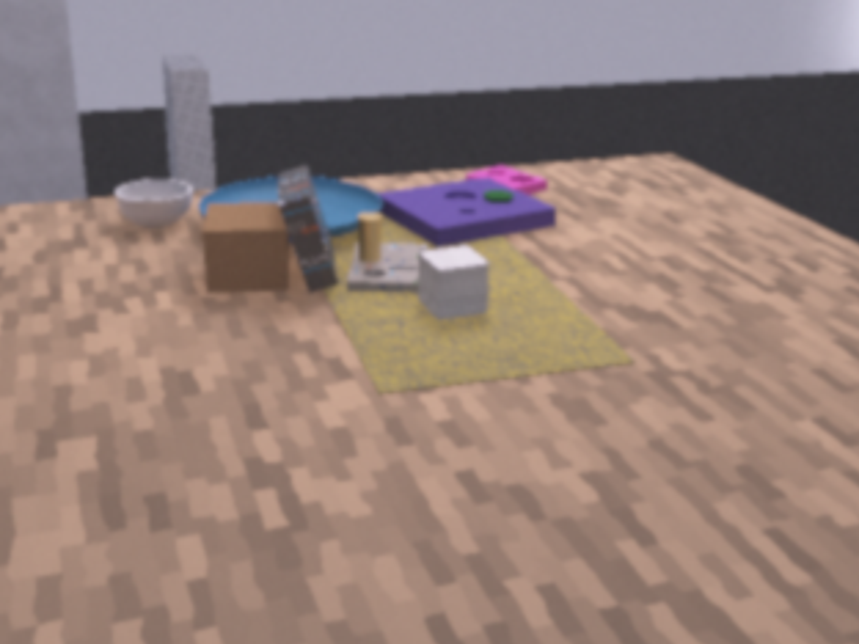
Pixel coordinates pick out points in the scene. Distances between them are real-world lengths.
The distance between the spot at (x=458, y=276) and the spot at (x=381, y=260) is 15 centimetres.
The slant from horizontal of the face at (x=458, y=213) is 4°.
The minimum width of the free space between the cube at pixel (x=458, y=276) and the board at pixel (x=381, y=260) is 2 centimetres.
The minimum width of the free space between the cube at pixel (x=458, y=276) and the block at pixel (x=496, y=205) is 13 centimetres.
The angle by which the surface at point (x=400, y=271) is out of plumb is 88°.
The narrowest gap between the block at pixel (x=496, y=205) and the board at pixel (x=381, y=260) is 2 centimetres.
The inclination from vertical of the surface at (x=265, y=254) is 0°.
